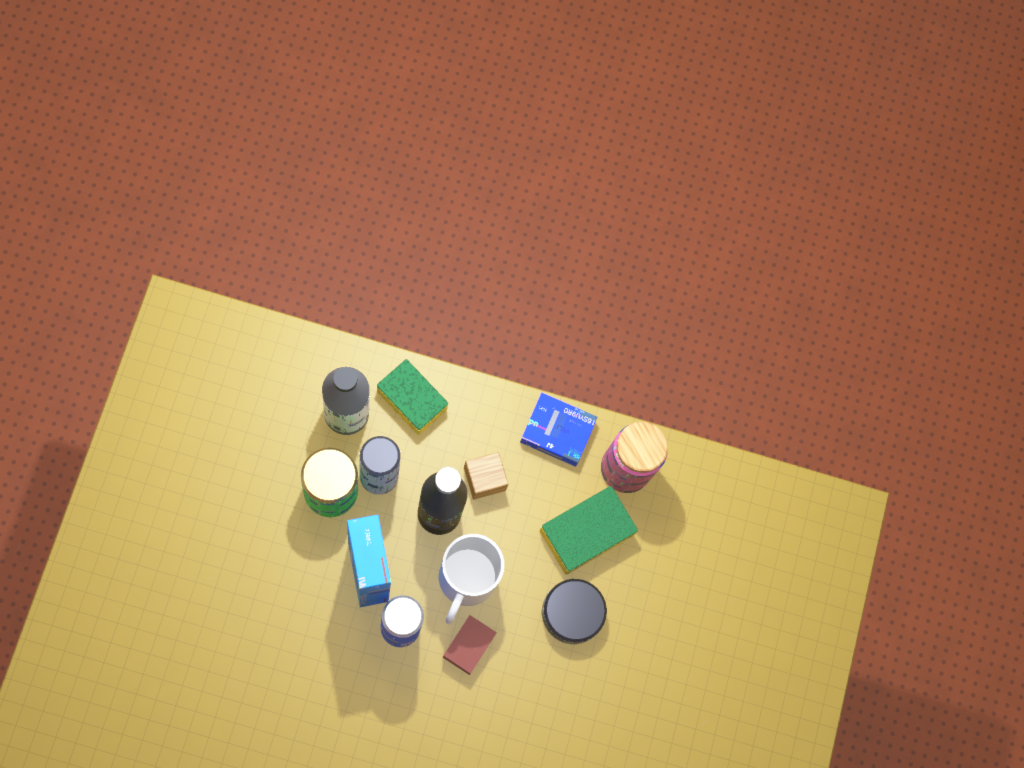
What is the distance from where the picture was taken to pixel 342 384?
6.659 feet

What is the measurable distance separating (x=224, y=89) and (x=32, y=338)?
1.939 ft

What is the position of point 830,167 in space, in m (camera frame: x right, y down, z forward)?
(0.616, -0.419, 3.093)

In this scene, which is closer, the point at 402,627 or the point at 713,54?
the point at 402,627

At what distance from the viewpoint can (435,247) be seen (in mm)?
2978

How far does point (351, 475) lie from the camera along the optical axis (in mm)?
2077

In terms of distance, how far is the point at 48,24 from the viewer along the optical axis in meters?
3.023

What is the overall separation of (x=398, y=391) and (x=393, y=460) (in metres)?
0.153

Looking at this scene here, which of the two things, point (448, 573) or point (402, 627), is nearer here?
point (402, 627)

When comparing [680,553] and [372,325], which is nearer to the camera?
[680,553]

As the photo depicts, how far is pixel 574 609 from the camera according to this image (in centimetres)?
213.4

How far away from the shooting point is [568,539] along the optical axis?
2154 mm

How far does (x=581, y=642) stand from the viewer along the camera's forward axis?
7.013ft

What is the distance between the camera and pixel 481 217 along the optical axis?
3.002 metres

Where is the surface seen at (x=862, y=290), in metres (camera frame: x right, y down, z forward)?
(0.664, -0.177, 3.033)

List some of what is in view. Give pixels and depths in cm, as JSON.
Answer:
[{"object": "bottle", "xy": [346, 400], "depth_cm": 206.0}, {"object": "sponge", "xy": [588, 530], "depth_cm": 216.0}]

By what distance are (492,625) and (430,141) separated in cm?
118.5

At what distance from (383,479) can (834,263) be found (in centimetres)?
128.6
